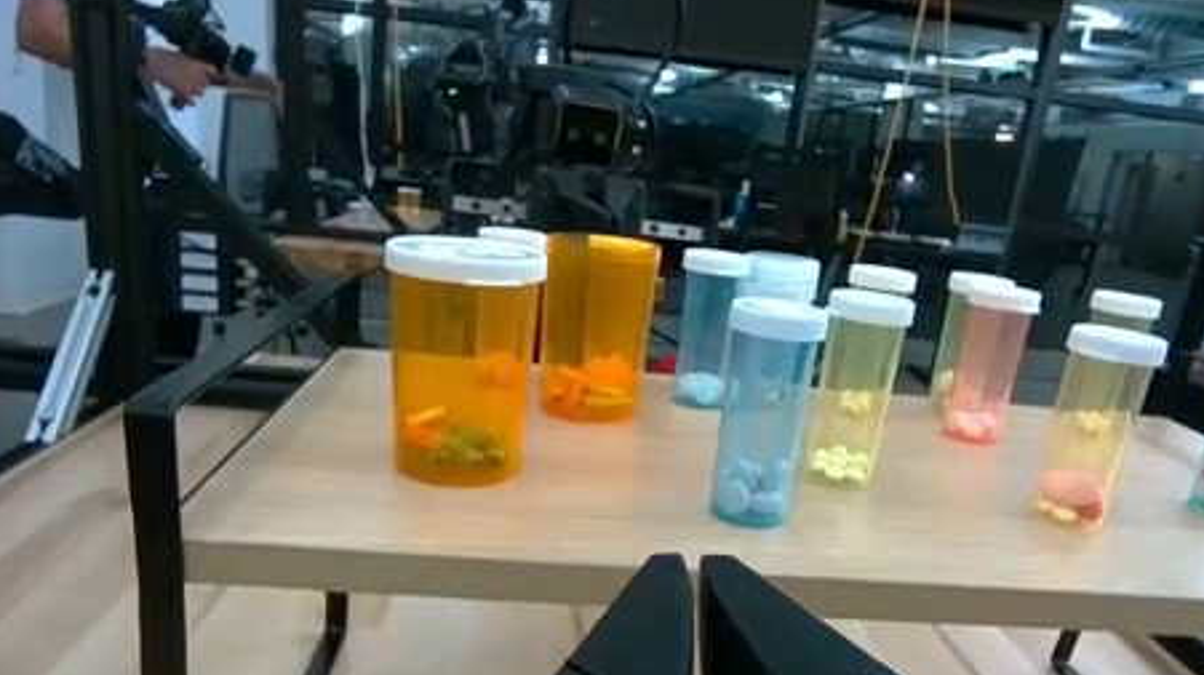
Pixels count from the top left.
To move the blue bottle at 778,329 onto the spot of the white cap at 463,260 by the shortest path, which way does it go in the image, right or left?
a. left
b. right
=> a.
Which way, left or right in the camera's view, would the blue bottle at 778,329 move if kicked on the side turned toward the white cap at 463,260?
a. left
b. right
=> b.
